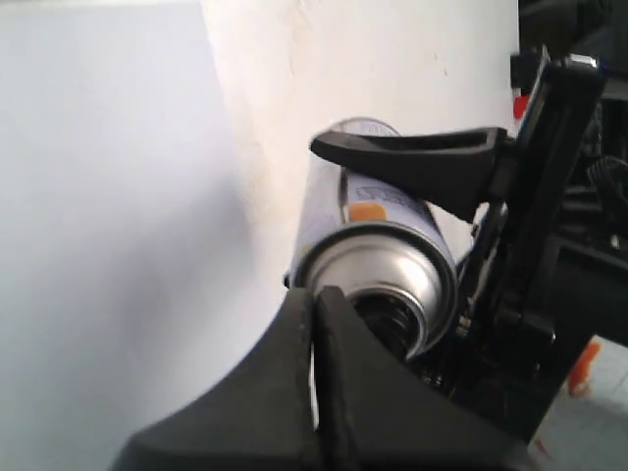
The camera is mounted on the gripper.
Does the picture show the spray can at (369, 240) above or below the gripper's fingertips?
above
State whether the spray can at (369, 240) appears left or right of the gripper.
right
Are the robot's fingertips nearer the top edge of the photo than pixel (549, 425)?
yes
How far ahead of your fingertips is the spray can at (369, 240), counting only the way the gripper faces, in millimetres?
52
